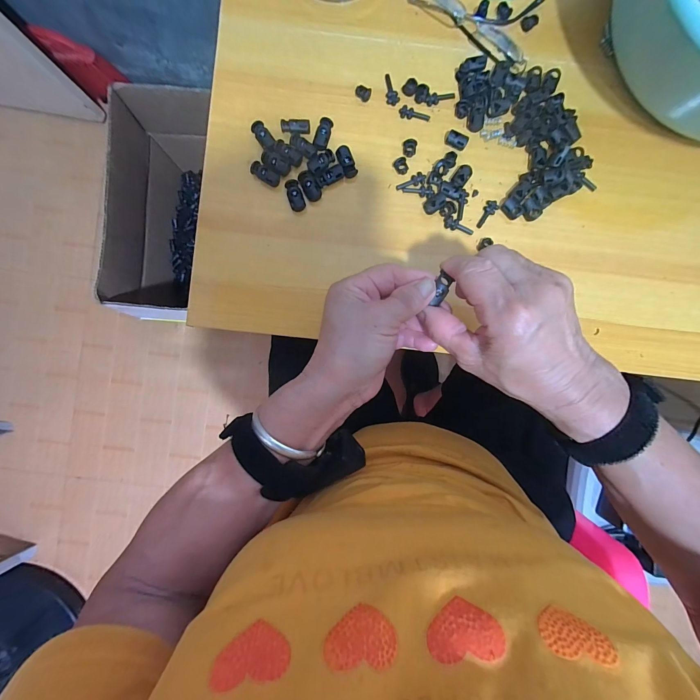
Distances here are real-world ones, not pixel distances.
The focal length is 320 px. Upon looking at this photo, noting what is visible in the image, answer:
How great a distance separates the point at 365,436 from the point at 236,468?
14.8cm

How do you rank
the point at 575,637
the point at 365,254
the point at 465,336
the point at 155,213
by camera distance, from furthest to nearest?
the point at 155,213 > the point at 365,254 > the point at 465,336 > the point at 575,637

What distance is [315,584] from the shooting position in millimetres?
159

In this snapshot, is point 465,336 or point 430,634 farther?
point 465,336

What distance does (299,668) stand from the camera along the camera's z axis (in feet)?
0.414

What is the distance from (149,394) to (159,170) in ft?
1.730

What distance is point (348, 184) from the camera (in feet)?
1.012

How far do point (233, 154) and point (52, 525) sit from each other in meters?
1.054

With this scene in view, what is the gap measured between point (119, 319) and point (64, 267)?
0.658 feet

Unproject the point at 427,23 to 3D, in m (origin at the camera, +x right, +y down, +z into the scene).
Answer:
(0.077, -0.321, 0.311)

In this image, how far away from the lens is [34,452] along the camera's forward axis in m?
0.824

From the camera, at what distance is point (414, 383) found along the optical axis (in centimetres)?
72.1

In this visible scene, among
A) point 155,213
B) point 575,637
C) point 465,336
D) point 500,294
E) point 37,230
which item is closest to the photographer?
point 575,637

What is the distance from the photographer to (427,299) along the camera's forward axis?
22.9 centimetres

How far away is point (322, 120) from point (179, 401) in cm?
74.4

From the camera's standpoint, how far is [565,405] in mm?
199

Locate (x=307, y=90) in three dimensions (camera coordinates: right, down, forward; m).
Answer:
(-0.041, -0.252, 0.307)

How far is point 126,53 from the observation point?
28.31 inches

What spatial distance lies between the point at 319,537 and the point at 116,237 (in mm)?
603

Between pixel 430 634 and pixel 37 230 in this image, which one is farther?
pixel 37 230

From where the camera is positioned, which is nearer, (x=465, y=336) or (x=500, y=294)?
(x=500, y=294)

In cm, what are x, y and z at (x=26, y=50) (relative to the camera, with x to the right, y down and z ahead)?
(-68.6, -63.5, 67.0)

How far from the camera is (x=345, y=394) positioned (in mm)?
208
